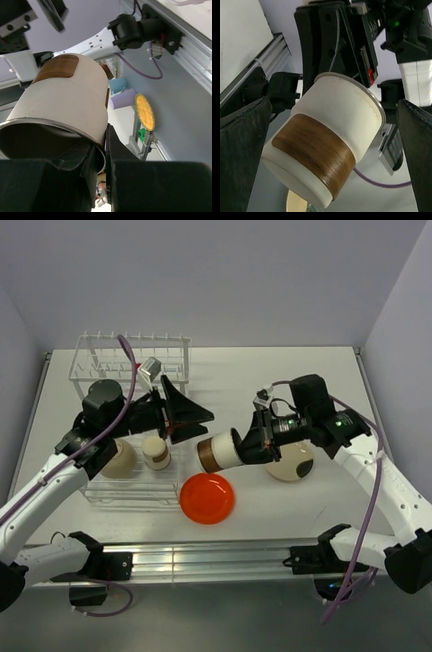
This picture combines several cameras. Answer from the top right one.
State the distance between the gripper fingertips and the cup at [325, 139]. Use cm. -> 2.9 centimeters.
